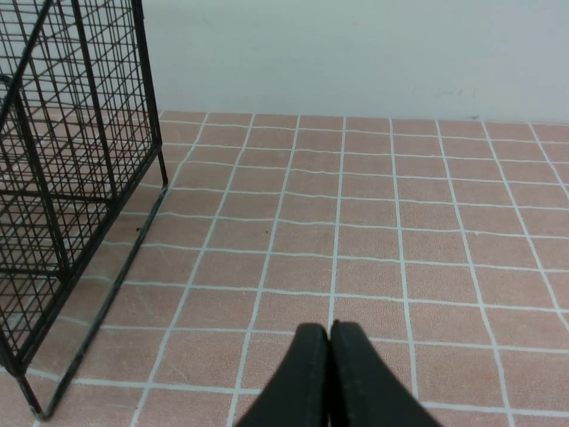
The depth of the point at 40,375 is 31 cm.
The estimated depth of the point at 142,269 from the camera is 39 cm.
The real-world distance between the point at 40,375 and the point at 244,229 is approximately 18 cm.
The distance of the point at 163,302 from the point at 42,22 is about 18 cm.
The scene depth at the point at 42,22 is 27 cm.
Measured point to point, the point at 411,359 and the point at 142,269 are 20 cm apart.
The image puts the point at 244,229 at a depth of 43 cm.
